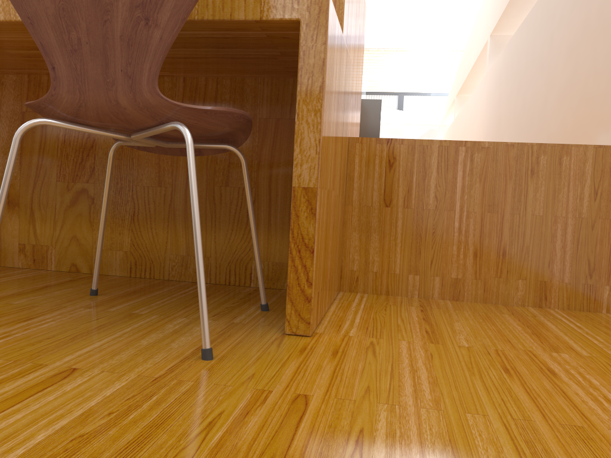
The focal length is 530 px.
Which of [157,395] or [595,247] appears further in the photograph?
[595,247]

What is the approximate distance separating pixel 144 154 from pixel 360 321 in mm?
778

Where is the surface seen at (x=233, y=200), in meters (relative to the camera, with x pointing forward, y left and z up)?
(1.43, 0.19, 0.08)

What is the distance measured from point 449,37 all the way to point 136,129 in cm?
828

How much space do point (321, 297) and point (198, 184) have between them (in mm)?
569

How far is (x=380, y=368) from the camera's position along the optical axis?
794 mm

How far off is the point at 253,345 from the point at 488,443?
1.39 feet

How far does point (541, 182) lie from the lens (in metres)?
1.33

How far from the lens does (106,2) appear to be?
0.80 meters

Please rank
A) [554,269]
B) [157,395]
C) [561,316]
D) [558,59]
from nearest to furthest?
[157,395] < [561,316] < [554,269] < [558,59]

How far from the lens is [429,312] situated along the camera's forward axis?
122 cm

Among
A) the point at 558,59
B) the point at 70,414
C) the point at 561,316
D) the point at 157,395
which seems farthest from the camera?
the point at 558,59

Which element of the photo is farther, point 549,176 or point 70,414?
point 549,176

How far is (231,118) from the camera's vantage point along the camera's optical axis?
3.00 feet

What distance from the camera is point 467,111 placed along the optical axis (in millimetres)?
4797

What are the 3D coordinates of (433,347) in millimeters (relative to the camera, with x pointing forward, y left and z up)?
(924, -224, -207)

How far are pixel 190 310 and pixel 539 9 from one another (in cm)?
216

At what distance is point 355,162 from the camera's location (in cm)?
141

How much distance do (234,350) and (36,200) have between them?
0.99 meters

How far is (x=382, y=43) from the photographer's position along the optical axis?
27.7 ft

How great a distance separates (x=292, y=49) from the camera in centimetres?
111

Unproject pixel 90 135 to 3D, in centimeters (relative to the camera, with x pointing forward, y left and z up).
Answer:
(149, 60, 26)

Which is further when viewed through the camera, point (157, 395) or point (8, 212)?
point (8, 212)
